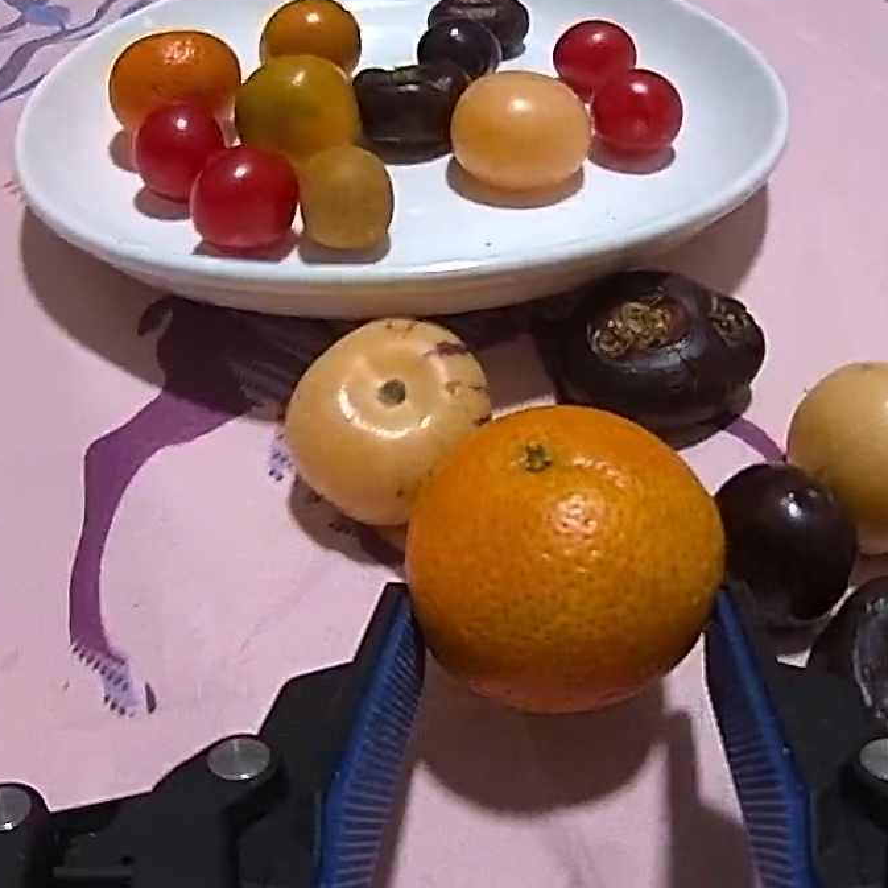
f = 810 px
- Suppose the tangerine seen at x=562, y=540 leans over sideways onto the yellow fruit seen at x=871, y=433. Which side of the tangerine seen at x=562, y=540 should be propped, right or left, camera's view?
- right
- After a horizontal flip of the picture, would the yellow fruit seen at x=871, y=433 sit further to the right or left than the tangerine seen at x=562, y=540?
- left
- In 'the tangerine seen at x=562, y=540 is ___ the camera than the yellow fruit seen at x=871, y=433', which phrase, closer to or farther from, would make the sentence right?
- closer to
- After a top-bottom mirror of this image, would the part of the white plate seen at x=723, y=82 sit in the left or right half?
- right
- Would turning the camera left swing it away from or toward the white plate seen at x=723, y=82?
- away from
